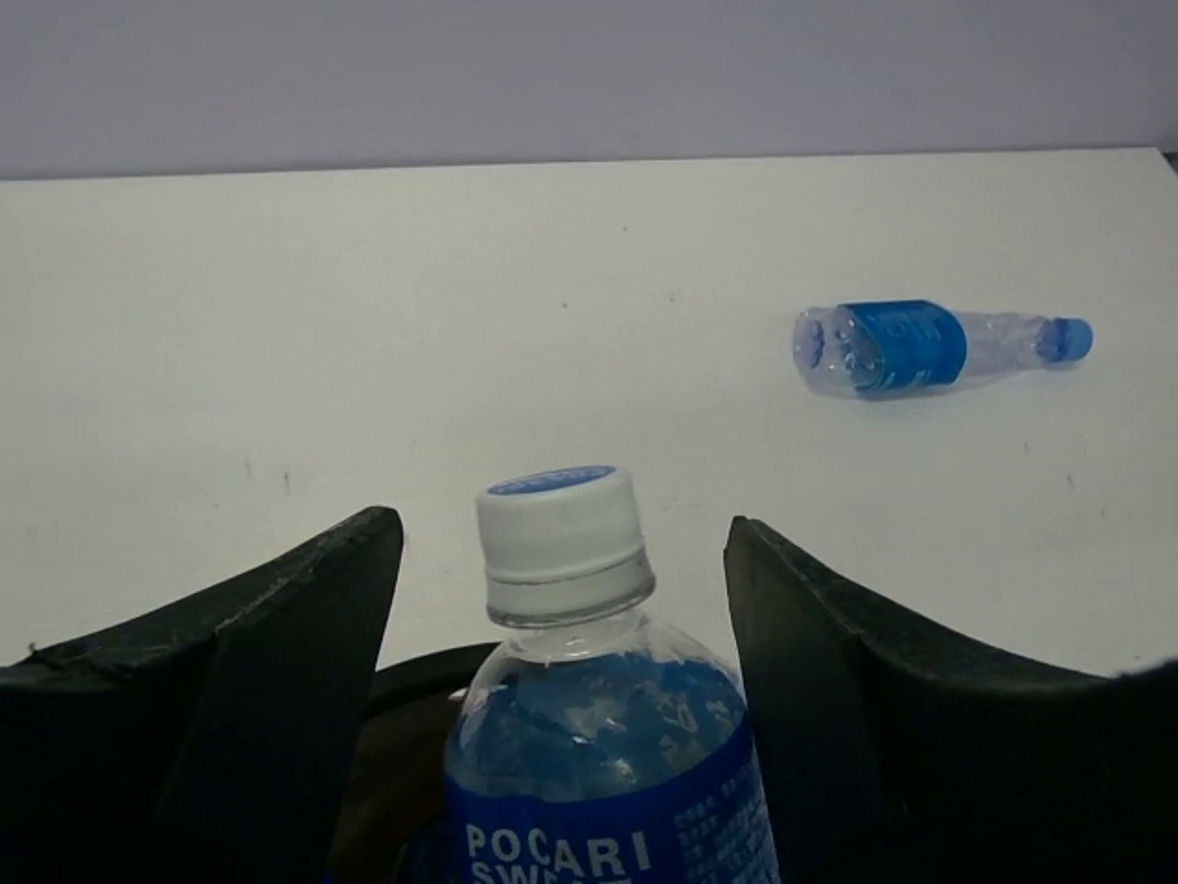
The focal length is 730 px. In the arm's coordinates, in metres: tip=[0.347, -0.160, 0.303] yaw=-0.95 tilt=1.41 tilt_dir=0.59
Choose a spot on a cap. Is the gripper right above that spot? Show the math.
Cap: pixel (562, 533)
Where the gripper would land: (559, 529)
Gap right in the picture ≈ -0.001 m
Gap up in the picture ≈ -0.010 m
Picture right, in the arm's axes = (cos(yaw), sin(yaw)) = (cos(-0.95), sin(-0.95)) = (0.582, -0.813)
Picture up, in the arm's axes = (-sin(yaw), cos(yaw)) = (0.813, 0.582)
Move = gap right × picture right + gap up × picture up = -0.001 × (0.582, -0.813) + (-0.010) × (0.813, 0.582) = (-0.009, -0.005) m
New position = tip + move = (0.347, -0.160) + (-0.009, -0.005) = (0.338, -0.165) m
Distance to move = √((-0.009)² + (-0.005)²) = 0.010 m
Lined up (within 0.02 m)? 0.010 < 0.02, so yes
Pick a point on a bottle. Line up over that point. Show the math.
Bottle: pixel (880, 348)
Where the gripper would land: (559, 529)
Gap right in the picture ≈ 0.238 m
Gap up in the picture ≈ 0.244 m
Picture right, in the arm's axes = (cos(yaw), sin(yaw)) = (cos(-0.95), sin(-0.95)) = (0.582, -0.813)
Picture up, in the arm's axes = (-sin(yaw), cos(yaw)) = (0.813, 0.582)
Move = gap right × picture right + gap up × picture up = 0.238 × (0.582, -0.813) + 0.244 × (0.813, 0.582) = (0.337, -0.051) m
New position = tip + move = (0.347, -0.160) + (0.337, -0.051) = (0.684, -0.211) m
Distance to move = √(0.337² + (-0.051)²) = 0.341 m
Lined up before the move (within 0.02 m)? 0.341 ≥ 0.02, so no
